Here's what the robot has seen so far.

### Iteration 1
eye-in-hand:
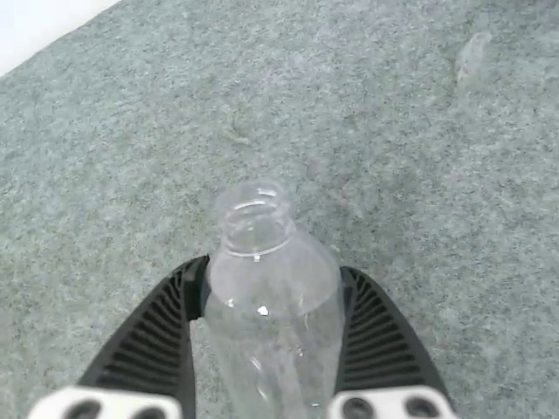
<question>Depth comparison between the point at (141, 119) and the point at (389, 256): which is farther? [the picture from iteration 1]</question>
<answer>The point at (141, 119)</answer>
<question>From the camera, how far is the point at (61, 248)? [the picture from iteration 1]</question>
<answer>288 millimetres</answer>

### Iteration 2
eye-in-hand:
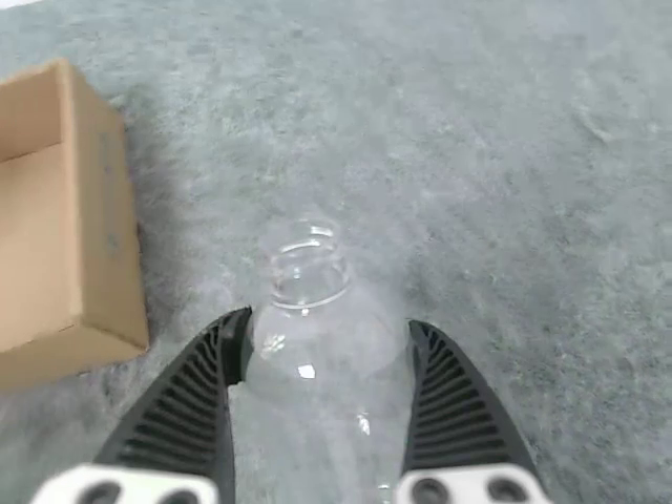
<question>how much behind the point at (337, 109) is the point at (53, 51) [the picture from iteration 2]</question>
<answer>66 millimetres</answer>
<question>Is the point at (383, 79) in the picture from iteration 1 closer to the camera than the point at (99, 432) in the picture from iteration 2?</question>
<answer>Nope</answer>
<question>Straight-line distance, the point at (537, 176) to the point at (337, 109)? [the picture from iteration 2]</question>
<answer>130 millimetres</answer>
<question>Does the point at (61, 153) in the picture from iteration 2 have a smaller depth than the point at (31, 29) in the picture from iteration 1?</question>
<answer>Yep</answer>
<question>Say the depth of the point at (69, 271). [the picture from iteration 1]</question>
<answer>278 millimetres</answer>
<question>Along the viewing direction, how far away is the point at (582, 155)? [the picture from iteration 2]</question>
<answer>265 millimetres</answer>
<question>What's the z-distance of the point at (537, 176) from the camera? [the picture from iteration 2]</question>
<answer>264 millimetres</answer>
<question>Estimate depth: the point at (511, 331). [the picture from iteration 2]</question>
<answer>229 millimetres</answer>
